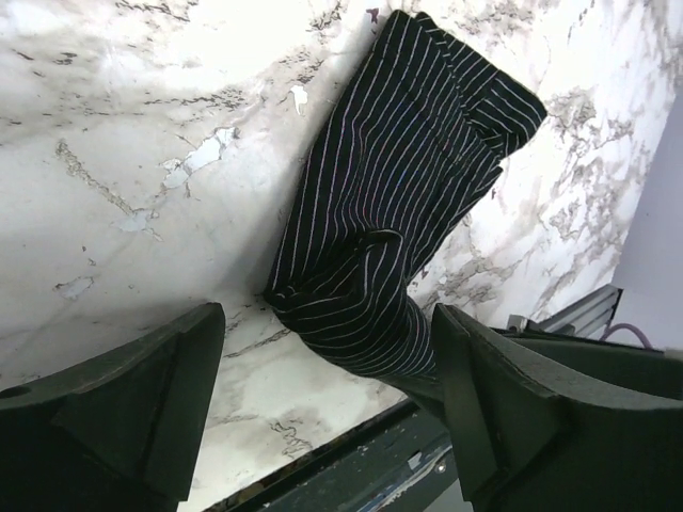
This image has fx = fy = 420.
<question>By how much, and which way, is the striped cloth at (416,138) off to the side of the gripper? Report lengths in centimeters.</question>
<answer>3.9 cm right.</answer>
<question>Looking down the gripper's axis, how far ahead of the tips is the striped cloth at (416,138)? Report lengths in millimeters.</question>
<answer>Approx. 81 mm.</answer>
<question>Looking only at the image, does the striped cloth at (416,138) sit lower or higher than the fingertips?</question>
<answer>Higher.</answer>
